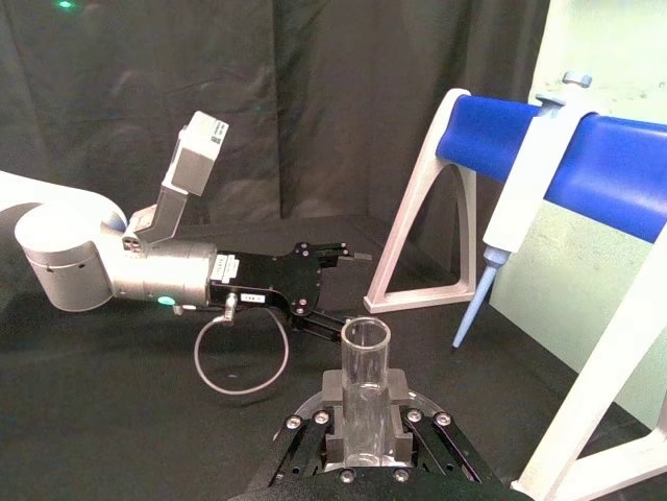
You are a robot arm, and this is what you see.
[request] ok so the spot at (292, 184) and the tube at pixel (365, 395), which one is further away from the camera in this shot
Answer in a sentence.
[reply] When the spot at (292, 184) and the tube at pixel (365, 395) are compared by camera distance, the farther is the spot at (292, 184).
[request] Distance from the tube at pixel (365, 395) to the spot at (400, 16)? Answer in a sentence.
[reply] Measured point to point, the spot at (400, 16) and the tube at pixel (365, 395) are 75.3 cm apart.
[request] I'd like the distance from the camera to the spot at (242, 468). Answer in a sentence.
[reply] Looking through the camera, the spot at (242, 468) is about 32.1 cm away.
